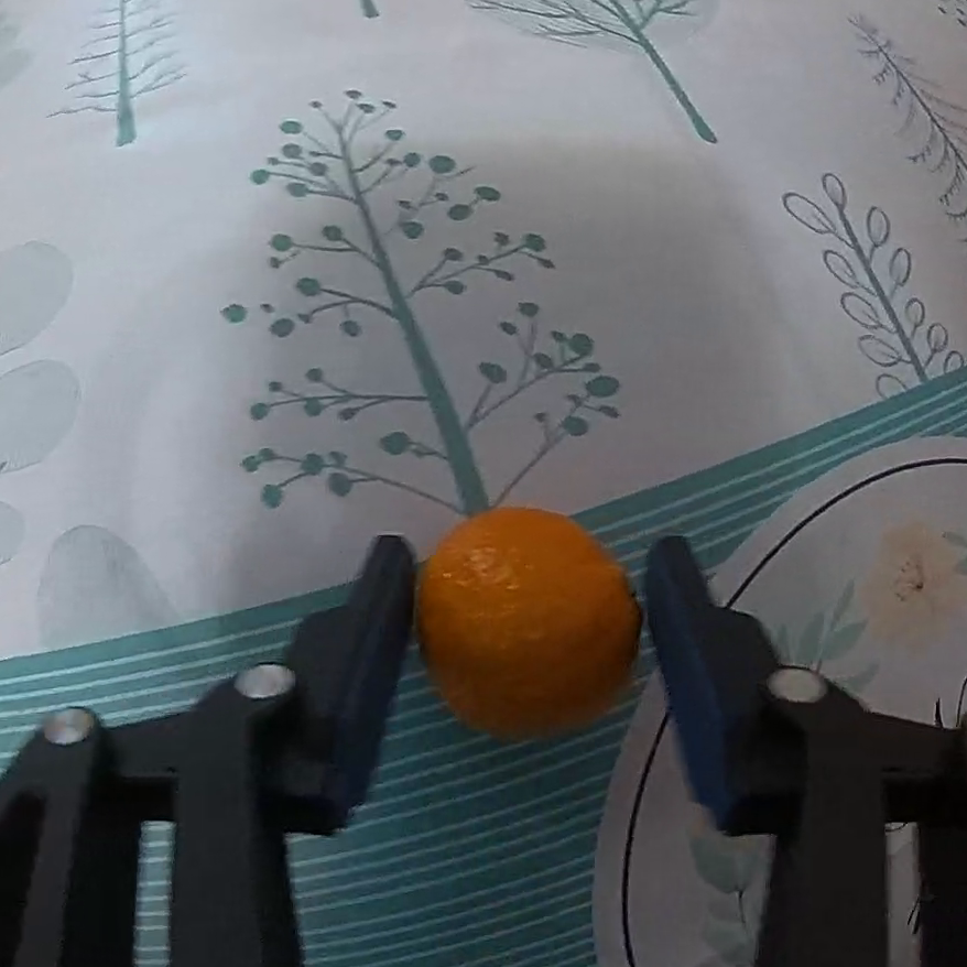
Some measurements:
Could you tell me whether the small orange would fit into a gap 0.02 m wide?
No
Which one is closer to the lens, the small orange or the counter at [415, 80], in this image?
Should be the small orange.
